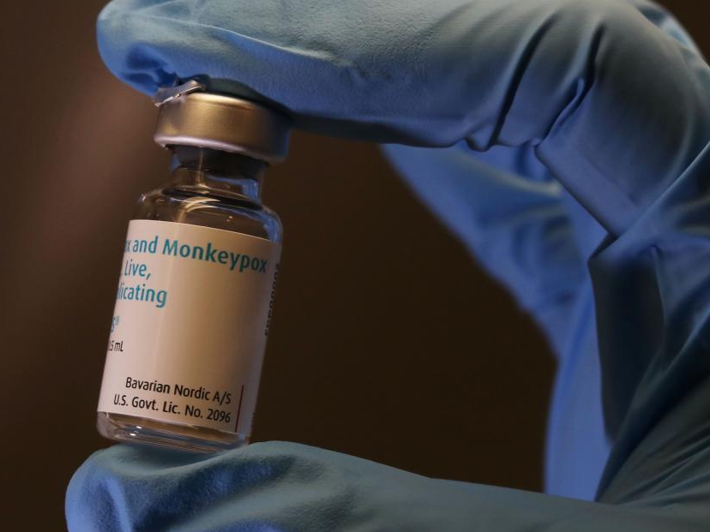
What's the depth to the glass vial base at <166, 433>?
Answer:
5.4 in.
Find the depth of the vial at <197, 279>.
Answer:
5.3 in.
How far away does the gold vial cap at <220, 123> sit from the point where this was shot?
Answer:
5.4 in.
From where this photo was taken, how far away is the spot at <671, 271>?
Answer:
5.8 in.
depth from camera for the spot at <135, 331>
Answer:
5.3 in.
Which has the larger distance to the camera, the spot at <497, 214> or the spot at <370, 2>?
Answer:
The spot at <497, 214>.
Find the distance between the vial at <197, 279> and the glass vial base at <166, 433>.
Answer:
0.6 in.
